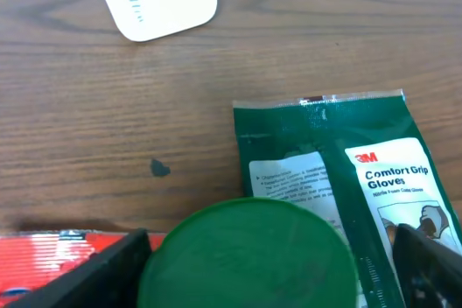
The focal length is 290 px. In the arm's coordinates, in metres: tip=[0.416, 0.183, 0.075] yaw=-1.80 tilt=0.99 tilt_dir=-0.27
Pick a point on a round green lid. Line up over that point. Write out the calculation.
Round green lid: pixel (254, 255)
Going straight down, the gripper lands at: (267, 253)
Offset right in the picture ≈ -0.005 m
Offset up in the picture ≈ -0.005 m
Picture right, in the arm's axes = (cos(yaw), sin(yaw)) = (cos(-1.80), sin(-1.80)) = (-0.227, -0.974)
Picture up, in the arm's axes = (-sin(yaw), cos(yaw)) = (0.974, -0.227)
Move = offset right * picture right + offset up * picture up = -0.005 * (-0.227, -0.974) + (-0.005) * (0.974, -0.227) = (-0.004, 0.006) m
New position = tip + move = (0.416, 0.183) + (-0.004, 0.006) = (0.412, 0.189) m
Length of the move = sqrt((-0.004)^2 + 0.006^2) = 0.007 m
Already lined up (within 0.02 m)? 0.007 < 0.02, so yes
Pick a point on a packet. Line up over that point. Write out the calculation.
Packet: pixel (335, 157)
Going straight down, the gripper lands at: (267, 253)
Offset right in the picture ≈ 0.051 m
Offset up in the picture ≈ 0.079 m
Picture right, in the arm's axes = (cos(yaw), sin(yaw)) = (cos(-1.80), sin(-1.80)) = (-0.227, -0.974)
Picture up, in the arm's axes = (-sin(yaw), cos(yaw)) = (0.974, -0.227)
Move = offset right * picture right + offset up * picture up = 0.051 * (-0.227, -0.974) + 0.079 * (0.974, -0.227) = (0.065, -0.068) m
New position = tip + move = (0.416, 0.183) + (0.065, -0.068) = (0.481, 0.115) m
Length of the move = sqrt(0.065^2 + (-0.068)^2) = 0.094 m
Already lined up (within 0.02 m)? 0.094 >= 0.02, so no
